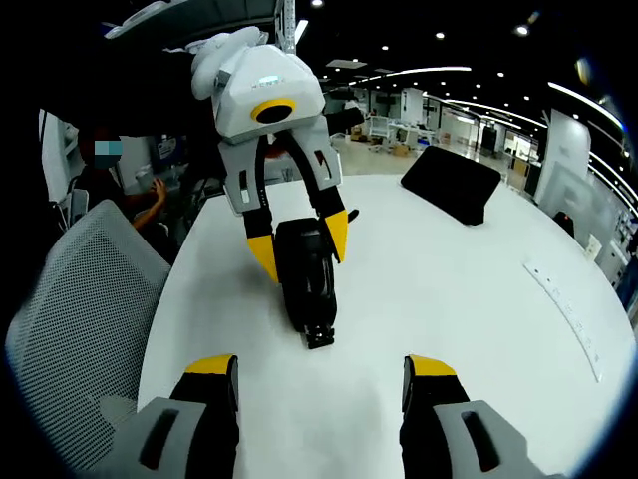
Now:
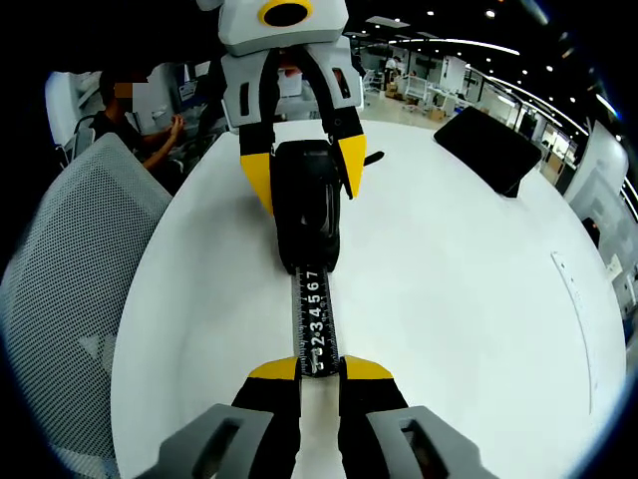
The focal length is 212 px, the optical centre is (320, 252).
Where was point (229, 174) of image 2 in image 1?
[225, 243]
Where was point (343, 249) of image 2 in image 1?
[339, 306]
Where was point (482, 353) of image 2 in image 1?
[471, 363]
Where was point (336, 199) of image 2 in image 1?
[330, 268]
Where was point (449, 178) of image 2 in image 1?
[419, 221]
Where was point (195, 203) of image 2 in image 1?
[197, 271]
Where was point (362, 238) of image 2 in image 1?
[352, 291]
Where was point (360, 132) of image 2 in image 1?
[342, 208]
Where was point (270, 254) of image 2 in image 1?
[278, 316]
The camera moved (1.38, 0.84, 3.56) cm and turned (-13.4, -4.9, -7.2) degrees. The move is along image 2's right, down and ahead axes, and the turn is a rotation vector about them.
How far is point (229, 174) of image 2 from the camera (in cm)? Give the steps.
Same point in image 1: (225, 243)
Lens distortion: too large to triangulate
Depth ≈ 28.1 cm
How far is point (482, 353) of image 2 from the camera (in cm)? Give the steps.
Same point in image 1: (471, 363)
Lens distortion: too large to triangulate
Depth ≈ 11.9 cm
